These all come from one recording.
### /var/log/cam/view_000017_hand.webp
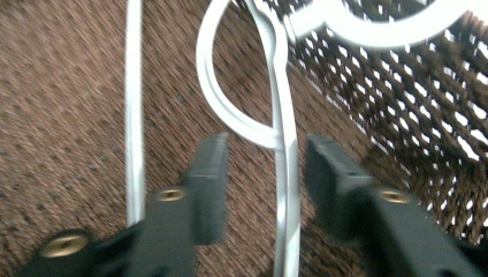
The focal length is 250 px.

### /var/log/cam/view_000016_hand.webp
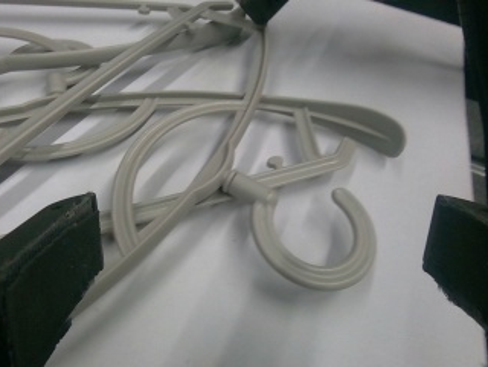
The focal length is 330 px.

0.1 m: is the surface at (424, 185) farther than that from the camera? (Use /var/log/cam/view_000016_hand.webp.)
Yes
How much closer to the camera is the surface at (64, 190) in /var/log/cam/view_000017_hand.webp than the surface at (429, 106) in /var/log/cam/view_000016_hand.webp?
0.109 m
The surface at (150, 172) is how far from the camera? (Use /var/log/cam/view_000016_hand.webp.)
Approximately 0.198 m
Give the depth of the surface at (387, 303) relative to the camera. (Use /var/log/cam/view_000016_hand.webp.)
Approximately 0.169 m
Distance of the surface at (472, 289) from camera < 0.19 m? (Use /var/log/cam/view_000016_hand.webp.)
Yes
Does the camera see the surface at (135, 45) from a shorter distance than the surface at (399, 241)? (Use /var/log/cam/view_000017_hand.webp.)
No
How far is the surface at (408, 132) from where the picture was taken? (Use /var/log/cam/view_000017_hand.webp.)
Approximately 0.188 m
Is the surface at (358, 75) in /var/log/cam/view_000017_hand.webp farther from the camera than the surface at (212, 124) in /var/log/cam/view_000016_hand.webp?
No
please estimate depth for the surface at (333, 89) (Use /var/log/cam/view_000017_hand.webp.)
Approximately 0.219 m
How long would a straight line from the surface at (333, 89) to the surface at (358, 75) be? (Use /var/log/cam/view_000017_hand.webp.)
Approximately 0.032 m
